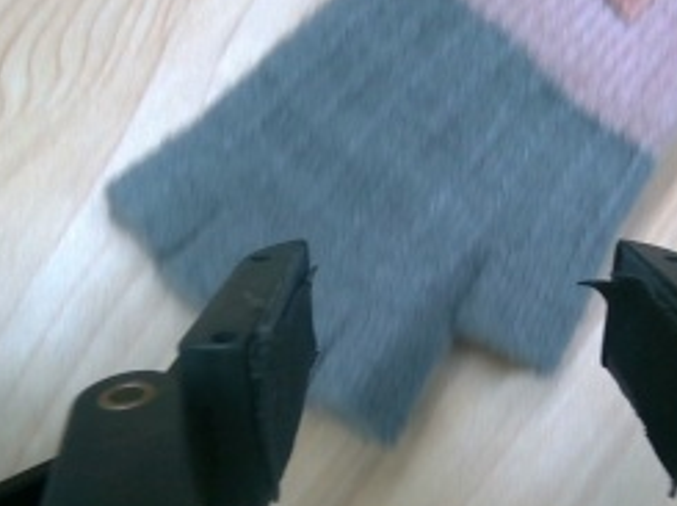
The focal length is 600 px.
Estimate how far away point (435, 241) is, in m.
0.166
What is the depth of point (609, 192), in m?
0.178
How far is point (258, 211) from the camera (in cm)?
16.1
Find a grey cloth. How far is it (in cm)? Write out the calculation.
Location: (396, 147)
Edge pixels: (242, 80), (561, 349)
Size in the image = √((561 - 242)² + (349 - 80)²) = 417 px
Real size ≈ 11.9 cm
Distance = focal length × real size / size in the image = 600 × 11.9 / 417 = 17.1 cm
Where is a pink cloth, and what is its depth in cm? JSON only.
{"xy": [634, 70], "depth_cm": 18.5}
